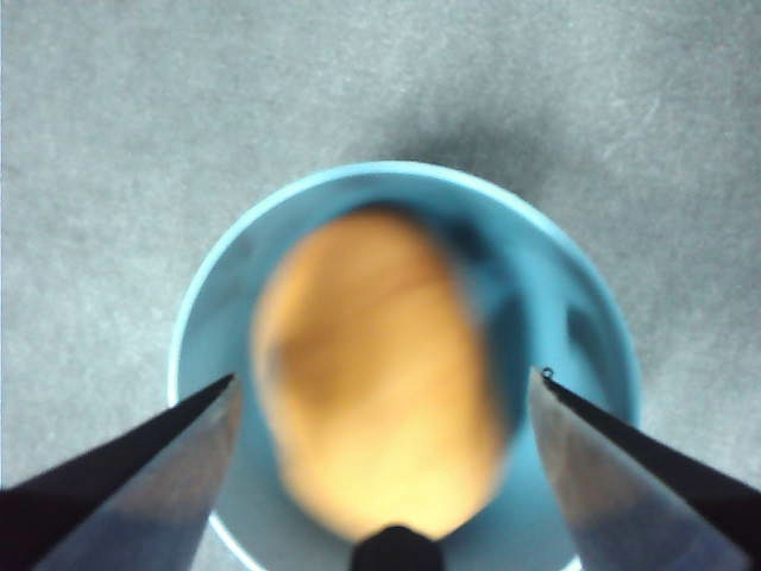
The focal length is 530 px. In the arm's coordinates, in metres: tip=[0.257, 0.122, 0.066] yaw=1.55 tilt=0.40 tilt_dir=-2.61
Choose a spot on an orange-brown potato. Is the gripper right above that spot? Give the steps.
Orange-brown potato: at (375, 375)
Where the gripper would land: (389, 387)
Gap right in the image ≈ -0.003 m
Gap up in the image ≈ 0.004 m
Image right, in the arm's axes = (cos(yaw), sin(yaw)) = (cos(1.55), sin(1.55)) = (0.021, 1.000)
Image up, in the arm's axes = (-sin(yaw), cos(yaw)) = (-1.000, 0.021)
Move = gap right * image right + gap up * image up = -0.003 * (0.021, 1.000) + 0.004 * (-1.000, 0.021) = (-0.004, -0.003) m
Target = tip + move = (0.257, 0.122) + (-0.004, -0.003) = (0.253, 0.119) m
Distance to move = sqrt((-0.004)^2 + (-0.003)^2) = 0.005 m
Lined up (within 0.02 m)? 0.005 < 0.02, so yes
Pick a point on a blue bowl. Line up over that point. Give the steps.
Blue bowl: at (571, 309)
Where the gripper would land: (389, 387)
Gap right in the image ≈ 0.045 m
Gap up in the image ≈ 0.020 m
Image right, in the arm's axes = (cos(yaw), sin(yaw)) = (cos(1.55), sin(1.55)) = (0.021, 1.000)
Image up, in the arm's axes = (-sin(yaw), cos(yaw)) = (-1.000, 0.021)
Move = gap right * image right + gap up * image up = 0.045 * (0.021, 1.000) + 0.020 * (-1.000, 0.021) = (-0.019, 0.045) m
Target = tip + move = (0.257, 0.122) + (-0.019, 0.045) = (0.238, 0.167) m
Distance to move = sqrt((-0.019)^2 + 0.045^2) = 0.049 m
Lined up before moving (within 0.02 m)? 0.049 >= 0.02, so no
